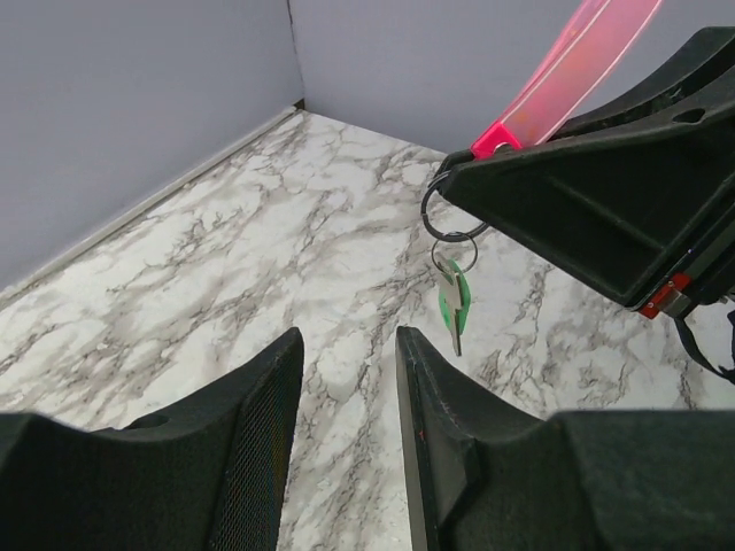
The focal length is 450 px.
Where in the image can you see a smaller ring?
(454, 250)

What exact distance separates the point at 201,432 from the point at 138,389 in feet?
1.400

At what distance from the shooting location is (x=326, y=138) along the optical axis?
0.740 metres

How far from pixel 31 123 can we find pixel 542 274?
60.3 centimetres

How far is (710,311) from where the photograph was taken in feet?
1.554

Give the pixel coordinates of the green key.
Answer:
[453,301]

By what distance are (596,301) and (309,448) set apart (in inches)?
13.32

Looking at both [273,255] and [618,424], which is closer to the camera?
[618,424]

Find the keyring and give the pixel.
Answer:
(454, 209)

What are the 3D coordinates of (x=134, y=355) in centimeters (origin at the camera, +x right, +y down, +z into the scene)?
(-24.4, 7.6, 46.0)

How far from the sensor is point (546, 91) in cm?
15.1

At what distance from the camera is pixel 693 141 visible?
14.8cm

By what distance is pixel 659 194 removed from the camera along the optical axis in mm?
160

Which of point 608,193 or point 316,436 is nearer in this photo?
point 608,193

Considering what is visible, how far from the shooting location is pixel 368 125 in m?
0.806

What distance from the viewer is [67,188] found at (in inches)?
22.12

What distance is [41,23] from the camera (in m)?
0.472

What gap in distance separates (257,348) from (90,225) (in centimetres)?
33.5

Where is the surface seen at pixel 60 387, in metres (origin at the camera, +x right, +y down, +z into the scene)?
(-0.306, 0.104, 0.438)

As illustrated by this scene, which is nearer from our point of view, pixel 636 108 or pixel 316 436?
pixel 636 108
